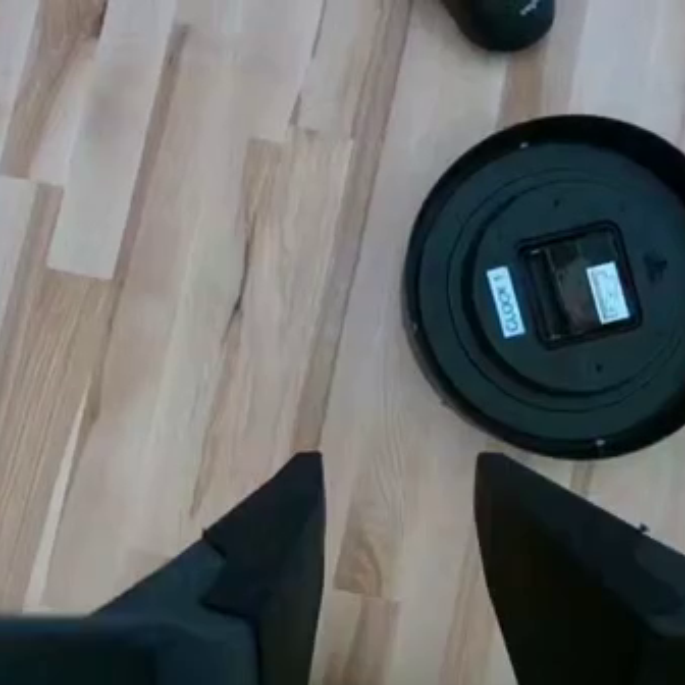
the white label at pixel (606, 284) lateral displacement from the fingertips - 14.2 centimeters to the right
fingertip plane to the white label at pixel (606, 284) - 28.7 centimeters
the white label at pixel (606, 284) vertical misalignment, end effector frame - 2.7 centimeters down
